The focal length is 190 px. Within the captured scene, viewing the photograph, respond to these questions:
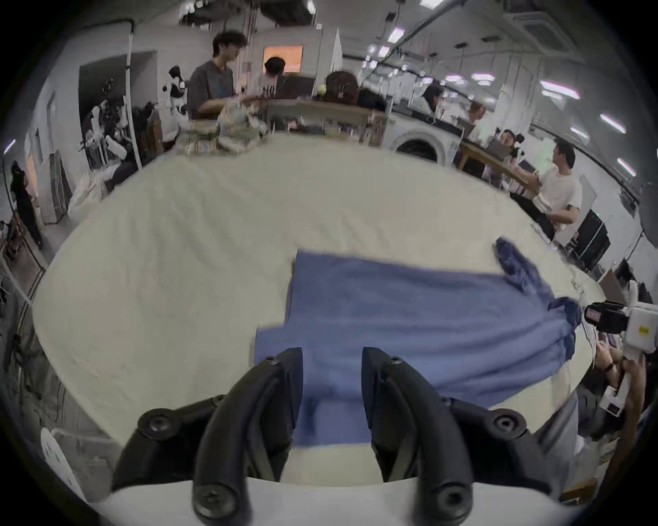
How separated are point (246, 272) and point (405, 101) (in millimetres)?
1406

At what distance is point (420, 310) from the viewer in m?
0.232

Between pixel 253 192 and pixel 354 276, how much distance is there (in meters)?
0.276

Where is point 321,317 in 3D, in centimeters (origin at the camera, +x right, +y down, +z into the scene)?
(-0.8, 6.0, 20.9)

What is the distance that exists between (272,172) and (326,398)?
0.487 metres

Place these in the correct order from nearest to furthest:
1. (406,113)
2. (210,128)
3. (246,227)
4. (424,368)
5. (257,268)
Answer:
(424,368) → (257,268) → (246,227) → (210,128) → (406,113)

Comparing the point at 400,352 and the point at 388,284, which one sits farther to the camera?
the point at 388,284

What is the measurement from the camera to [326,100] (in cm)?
95.8

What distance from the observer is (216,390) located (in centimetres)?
14.4

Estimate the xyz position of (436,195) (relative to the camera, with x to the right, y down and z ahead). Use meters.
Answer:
(0.329, -0.209, 0.519)

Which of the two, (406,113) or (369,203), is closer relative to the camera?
(369,203)

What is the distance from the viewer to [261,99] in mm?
936

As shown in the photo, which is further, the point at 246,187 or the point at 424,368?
the point at 246,187

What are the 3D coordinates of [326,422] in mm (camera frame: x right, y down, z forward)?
(-2, 140, 134)

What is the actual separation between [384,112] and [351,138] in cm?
47.0

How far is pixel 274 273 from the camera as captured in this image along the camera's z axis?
0.246m

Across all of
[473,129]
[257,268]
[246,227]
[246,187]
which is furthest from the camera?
[473,129]

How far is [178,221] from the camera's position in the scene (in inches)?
11.14

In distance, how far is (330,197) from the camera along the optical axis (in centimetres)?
39.2

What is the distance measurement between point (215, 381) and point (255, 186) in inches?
14.84

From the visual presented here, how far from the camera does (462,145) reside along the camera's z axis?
1039 mm

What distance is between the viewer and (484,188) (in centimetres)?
80.5

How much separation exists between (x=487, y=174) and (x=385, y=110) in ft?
5.583
